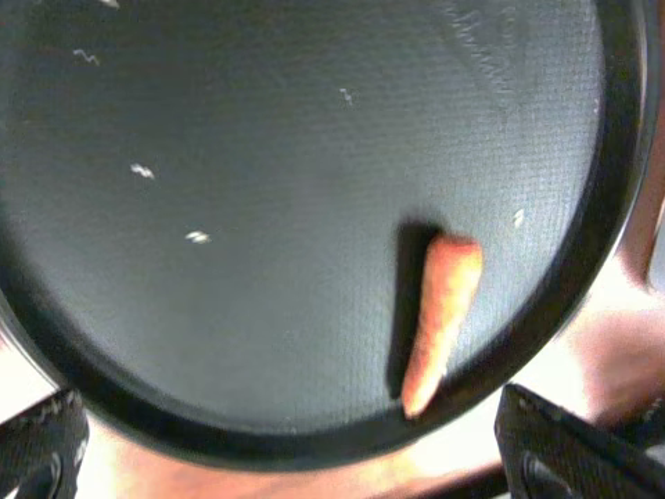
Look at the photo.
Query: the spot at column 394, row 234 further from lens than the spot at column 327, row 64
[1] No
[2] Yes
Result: 2
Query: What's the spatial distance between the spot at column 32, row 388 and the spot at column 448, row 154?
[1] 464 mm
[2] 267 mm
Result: 2
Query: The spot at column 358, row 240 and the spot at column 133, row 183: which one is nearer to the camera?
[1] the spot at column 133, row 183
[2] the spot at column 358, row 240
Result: 1
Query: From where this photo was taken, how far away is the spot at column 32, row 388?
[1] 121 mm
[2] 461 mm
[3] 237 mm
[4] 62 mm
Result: 3
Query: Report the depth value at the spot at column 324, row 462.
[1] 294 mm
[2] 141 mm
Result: 1
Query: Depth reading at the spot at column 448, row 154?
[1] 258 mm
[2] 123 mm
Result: 1
